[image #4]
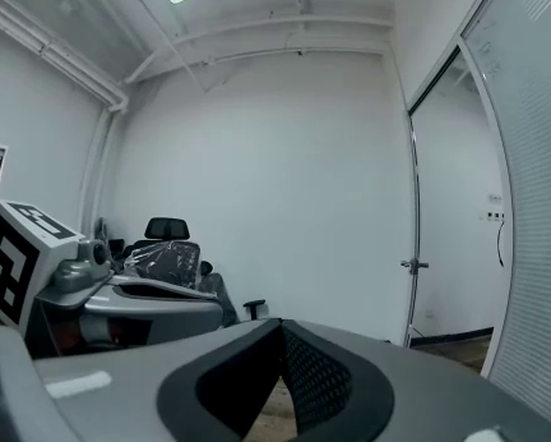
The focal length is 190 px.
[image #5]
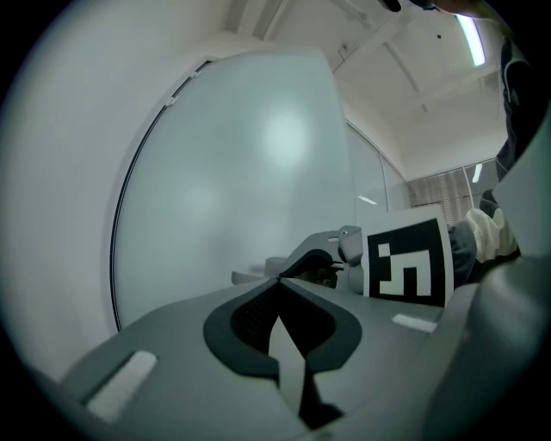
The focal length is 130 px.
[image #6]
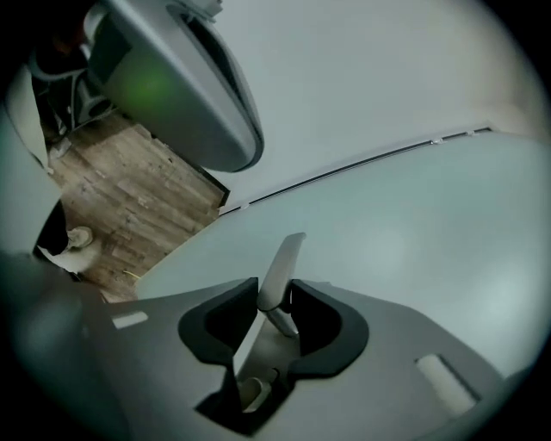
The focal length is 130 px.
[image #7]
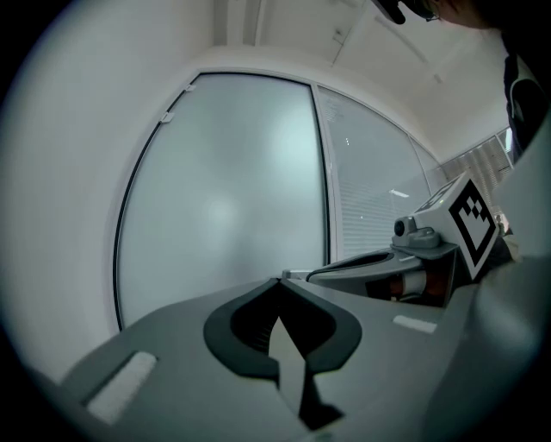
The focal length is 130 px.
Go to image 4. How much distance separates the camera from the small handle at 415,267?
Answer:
2.3 ft
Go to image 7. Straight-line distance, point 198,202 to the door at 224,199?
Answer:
0.3 ft
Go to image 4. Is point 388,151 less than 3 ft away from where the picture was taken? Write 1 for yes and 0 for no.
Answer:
0
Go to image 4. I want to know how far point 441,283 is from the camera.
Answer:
3.1 ft
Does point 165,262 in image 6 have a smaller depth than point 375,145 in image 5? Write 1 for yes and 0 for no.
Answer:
1
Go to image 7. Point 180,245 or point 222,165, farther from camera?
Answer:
Point 222,165
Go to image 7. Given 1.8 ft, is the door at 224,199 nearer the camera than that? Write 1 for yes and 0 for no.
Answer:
1
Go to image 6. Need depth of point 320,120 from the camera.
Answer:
1.7 ft
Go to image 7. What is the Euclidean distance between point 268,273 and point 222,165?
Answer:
1.4 ft
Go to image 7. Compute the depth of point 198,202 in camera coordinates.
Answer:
1.3 ft
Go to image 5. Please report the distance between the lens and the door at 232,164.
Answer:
1.7 ft
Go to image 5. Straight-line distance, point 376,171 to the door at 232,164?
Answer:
4.4 ft
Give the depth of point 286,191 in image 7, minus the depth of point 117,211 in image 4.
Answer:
-4.9 ft
